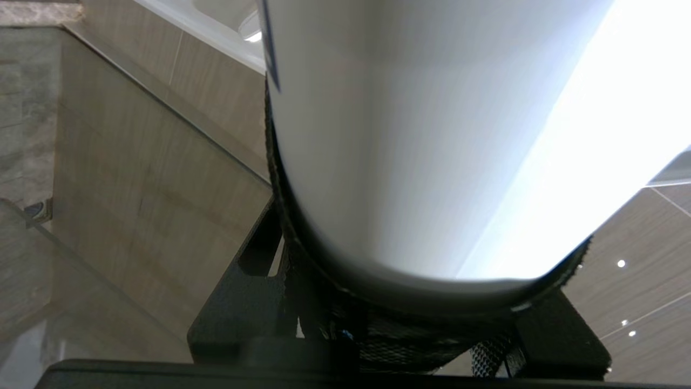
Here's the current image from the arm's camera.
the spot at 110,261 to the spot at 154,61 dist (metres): 0.74
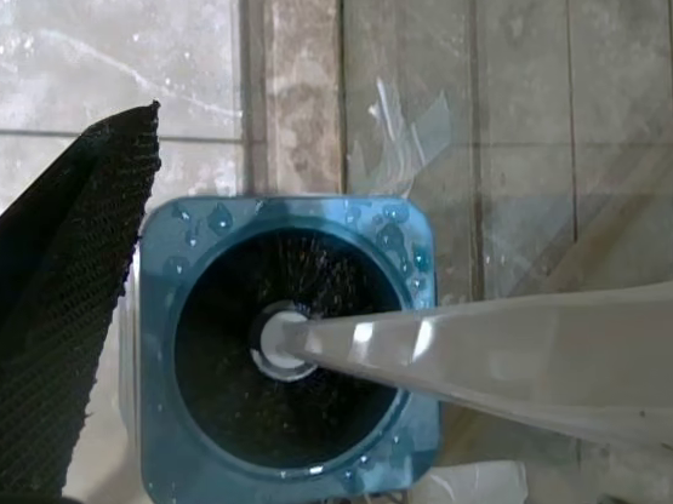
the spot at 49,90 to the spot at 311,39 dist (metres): 0.14
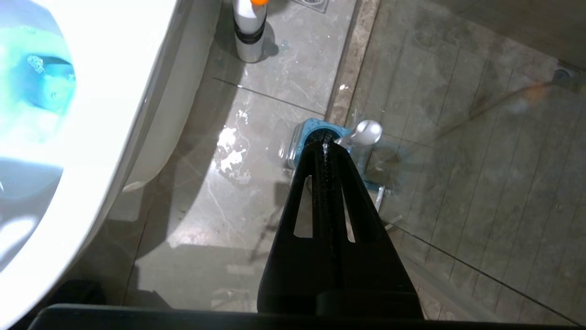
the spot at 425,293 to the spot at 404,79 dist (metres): 0.56
